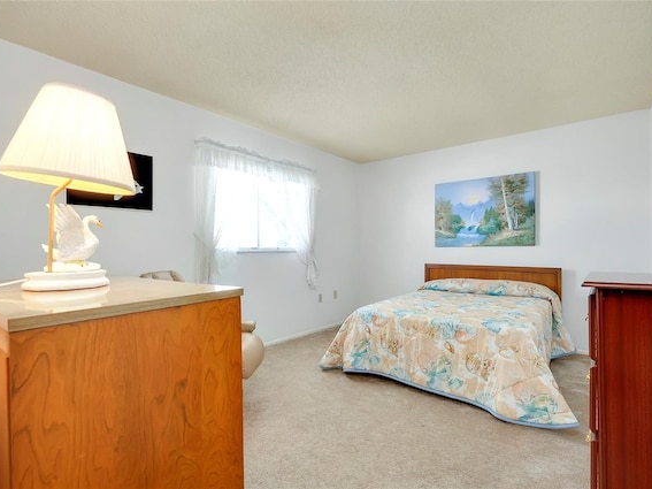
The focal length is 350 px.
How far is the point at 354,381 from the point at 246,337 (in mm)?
975

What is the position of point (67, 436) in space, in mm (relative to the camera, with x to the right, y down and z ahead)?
(-538, 400, 738)

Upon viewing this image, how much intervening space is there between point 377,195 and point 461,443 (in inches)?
142

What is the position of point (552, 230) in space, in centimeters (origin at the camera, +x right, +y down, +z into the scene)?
(241, -15, 368)

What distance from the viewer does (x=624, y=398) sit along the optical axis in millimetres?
963

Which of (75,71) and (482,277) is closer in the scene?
(75,71)

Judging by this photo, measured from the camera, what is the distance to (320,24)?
2003mm

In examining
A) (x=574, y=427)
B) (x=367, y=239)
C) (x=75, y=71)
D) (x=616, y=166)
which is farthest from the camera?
(x=367, y=239)

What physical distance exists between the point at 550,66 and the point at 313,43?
1661 mm

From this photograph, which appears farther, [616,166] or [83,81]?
[616,166]

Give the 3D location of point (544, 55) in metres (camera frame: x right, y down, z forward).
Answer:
(1.44, -1.24, 2.28)

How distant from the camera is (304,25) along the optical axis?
2016 millimetres

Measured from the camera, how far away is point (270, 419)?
2.22 meters

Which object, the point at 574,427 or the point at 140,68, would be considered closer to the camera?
the point at 574,427

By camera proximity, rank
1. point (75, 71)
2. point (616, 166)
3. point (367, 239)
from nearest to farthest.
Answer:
point (75, 71) → point (616, 166) → point (367, 239)

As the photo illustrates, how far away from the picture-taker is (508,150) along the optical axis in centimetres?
393

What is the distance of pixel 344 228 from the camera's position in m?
4.97

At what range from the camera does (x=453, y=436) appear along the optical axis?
1987 mm

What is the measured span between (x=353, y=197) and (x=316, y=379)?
9.69 feet

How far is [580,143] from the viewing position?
353 centimetres

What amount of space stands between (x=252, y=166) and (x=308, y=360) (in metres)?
2.02

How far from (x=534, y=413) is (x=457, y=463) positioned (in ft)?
2.19

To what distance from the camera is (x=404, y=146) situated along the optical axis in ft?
14.3
